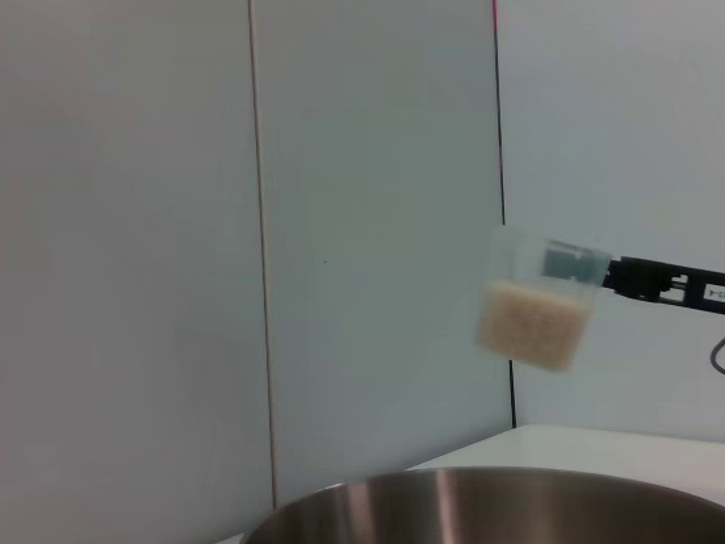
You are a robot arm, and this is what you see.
Depth estimate for the grey wall panels near x=371, y=203, please. A rough figure will do.

about 31 inches

Say the depth of point x=336, y=350. A rough figure will do.

about 29 inches

In the actual world, point x=352, y=71 is how far from the grey wall panels near x=371, y=203? A rough figure will do.

about 5 inches

When you look at this photo, can you tell me which of the two, point x=352, y=71 or point x=63, y=451, is positioned farther away from the camera that took it?

point x=352, y=71

